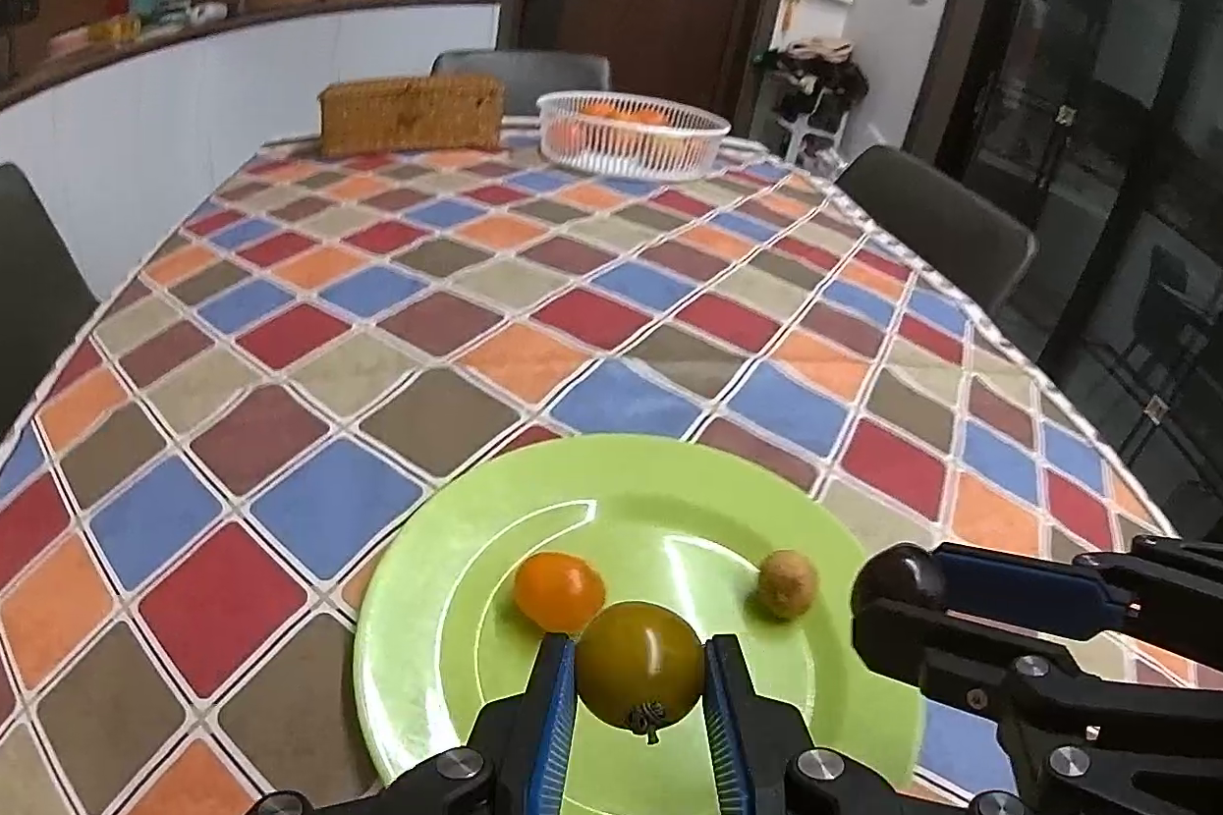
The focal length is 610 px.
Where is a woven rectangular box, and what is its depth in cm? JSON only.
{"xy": [429, 112], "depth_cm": 63.3}
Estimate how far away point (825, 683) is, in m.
0.224
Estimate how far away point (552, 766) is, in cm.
8.5
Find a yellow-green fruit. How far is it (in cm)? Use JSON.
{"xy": [637, 657], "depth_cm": 11.0}
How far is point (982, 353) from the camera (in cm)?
49.4
